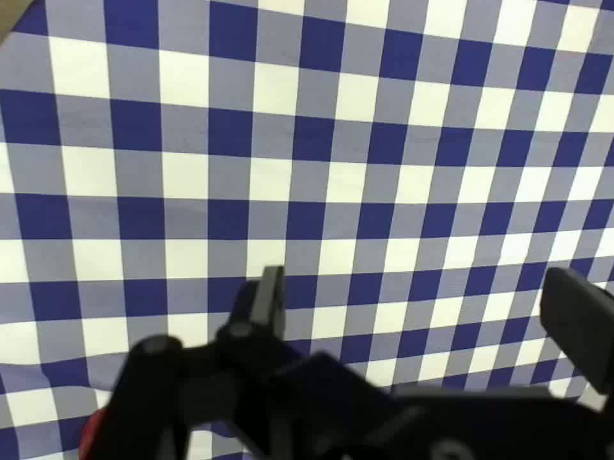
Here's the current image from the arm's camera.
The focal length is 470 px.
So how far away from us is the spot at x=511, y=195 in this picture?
56 cm
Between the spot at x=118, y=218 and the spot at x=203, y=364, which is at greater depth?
the spot at x=118, y=218
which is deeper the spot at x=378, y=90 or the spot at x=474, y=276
the spot at x=474, y=276
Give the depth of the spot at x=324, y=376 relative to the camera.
9 cm
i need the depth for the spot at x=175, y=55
40 cm
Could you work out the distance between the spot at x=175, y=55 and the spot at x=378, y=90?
19 cm
